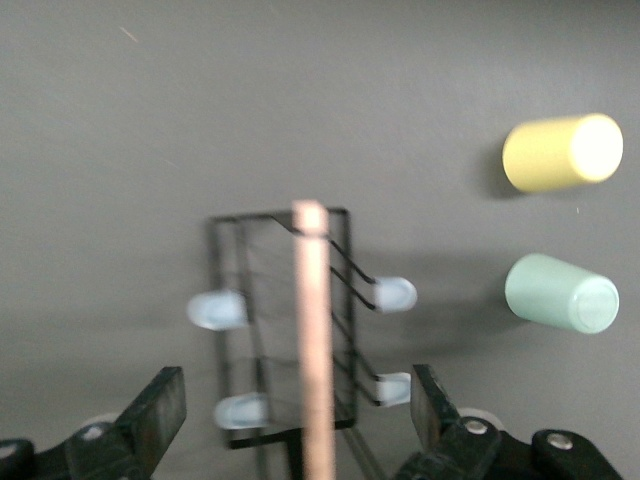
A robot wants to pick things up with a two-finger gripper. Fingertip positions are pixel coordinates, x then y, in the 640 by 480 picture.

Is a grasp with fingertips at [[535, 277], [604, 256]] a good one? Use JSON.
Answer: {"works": false, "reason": "slips"}

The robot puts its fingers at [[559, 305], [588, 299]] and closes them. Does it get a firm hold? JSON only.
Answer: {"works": false, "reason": "too_narrow"}

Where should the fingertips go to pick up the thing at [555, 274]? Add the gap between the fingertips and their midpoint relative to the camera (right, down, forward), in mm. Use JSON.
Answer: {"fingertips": [[570, 260], [572, 337]], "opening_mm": 79, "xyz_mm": [247, 55, 382]}

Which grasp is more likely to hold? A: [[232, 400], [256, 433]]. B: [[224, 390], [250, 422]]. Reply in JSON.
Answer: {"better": "A", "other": "finger_hits_object"}

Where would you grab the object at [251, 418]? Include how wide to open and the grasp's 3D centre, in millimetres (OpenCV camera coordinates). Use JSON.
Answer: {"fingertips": [[205, 423], [283, 408]], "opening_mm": 77, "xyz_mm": [-78, 173, 389]}

